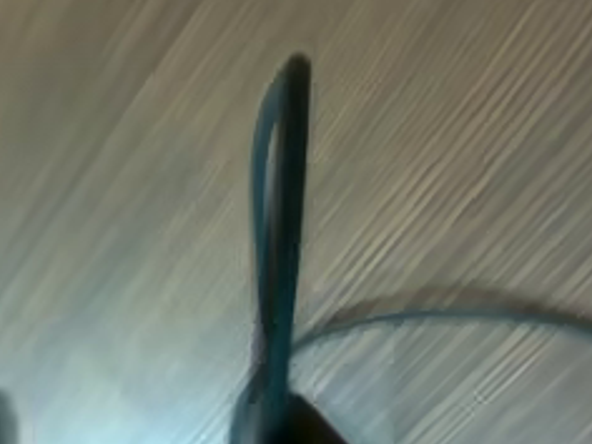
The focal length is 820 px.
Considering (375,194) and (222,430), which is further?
(222,430)

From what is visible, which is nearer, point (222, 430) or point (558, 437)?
point (558, 437)

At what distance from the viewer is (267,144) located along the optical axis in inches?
12.79

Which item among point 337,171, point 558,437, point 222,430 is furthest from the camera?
point 222,430

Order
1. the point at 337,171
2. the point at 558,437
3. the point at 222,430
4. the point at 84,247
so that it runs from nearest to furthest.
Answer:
1. the point at 558,437
2. the point at 337,171
3. the point at 222,430
4. the point at 84,247

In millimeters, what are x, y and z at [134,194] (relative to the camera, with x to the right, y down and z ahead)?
(-71, -12, 352)

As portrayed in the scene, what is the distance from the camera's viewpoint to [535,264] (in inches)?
11.38

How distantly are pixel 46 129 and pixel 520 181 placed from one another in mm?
209

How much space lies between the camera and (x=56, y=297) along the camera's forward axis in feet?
1.229

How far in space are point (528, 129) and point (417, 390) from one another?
3.90 inches

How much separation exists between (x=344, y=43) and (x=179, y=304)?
0.420 feet

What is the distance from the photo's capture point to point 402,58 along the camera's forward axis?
301 mm

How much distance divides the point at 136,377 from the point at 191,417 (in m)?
0.031

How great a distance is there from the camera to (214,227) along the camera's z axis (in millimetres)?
337

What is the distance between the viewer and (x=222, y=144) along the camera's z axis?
0.333 meters

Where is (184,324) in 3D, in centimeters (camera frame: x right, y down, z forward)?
(-4.8, 4.3, 34.6)

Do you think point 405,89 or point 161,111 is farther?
point 161,111

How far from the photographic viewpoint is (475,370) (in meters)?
0.300

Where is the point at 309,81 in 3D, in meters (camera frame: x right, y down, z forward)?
(0.004, -0.054, 0.316)

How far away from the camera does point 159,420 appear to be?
355 millimetres

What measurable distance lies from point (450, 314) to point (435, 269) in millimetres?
16

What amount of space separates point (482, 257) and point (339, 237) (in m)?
0.051

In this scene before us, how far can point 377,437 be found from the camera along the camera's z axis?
1.036 ft
